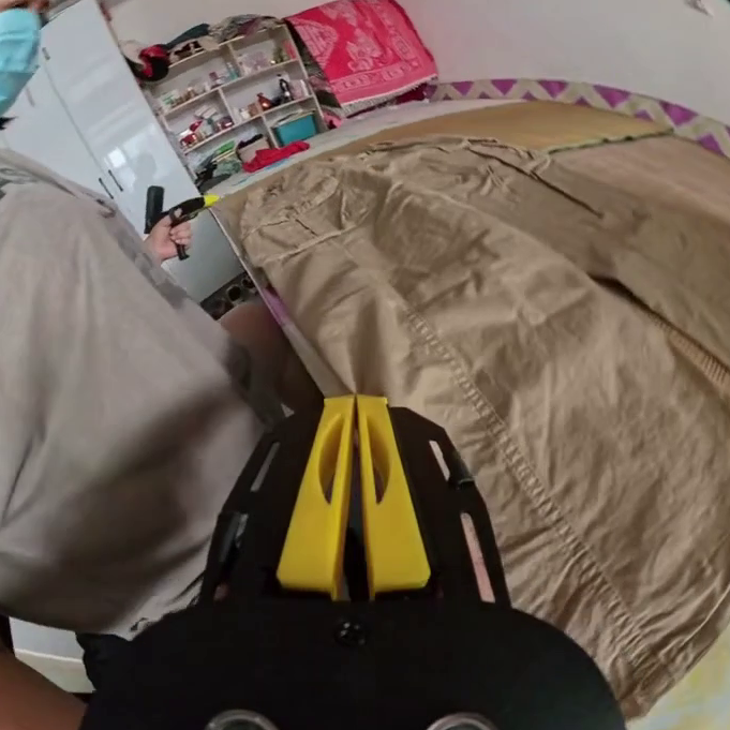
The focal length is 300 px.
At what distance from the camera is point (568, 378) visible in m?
0.231

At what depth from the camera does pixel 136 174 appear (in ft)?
5.643

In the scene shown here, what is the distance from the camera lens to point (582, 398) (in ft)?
0.725

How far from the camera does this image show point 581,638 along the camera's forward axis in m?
0.125

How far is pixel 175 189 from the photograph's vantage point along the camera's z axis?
1959 millimetres
